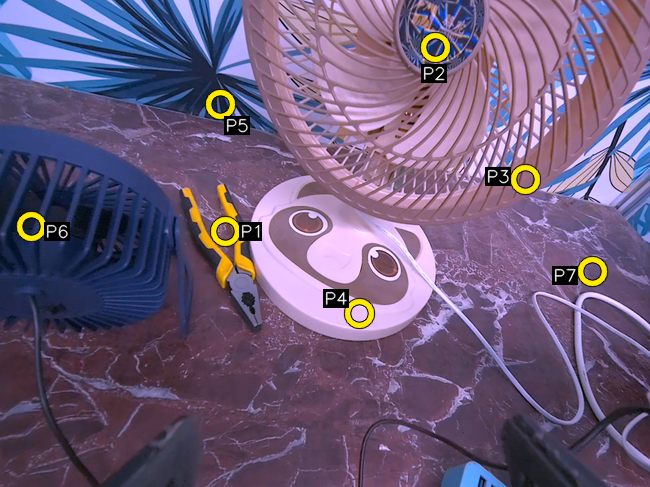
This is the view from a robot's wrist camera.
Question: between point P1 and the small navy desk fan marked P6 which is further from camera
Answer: Point P1 lies farther out.

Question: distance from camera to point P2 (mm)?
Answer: That's 170mm.

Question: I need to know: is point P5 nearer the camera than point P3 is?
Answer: No

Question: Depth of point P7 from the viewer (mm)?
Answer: It's about 477mm away.

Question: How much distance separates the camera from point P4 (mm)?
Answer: Estimated at 298mm.

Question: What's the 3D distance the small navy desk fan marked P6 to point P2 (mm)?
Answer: Somewhere around 231mm.

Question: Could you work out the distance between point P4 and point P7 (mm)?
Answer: That's roughly 439mm.

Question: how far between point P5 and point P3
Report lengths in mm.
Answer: approx 445mm

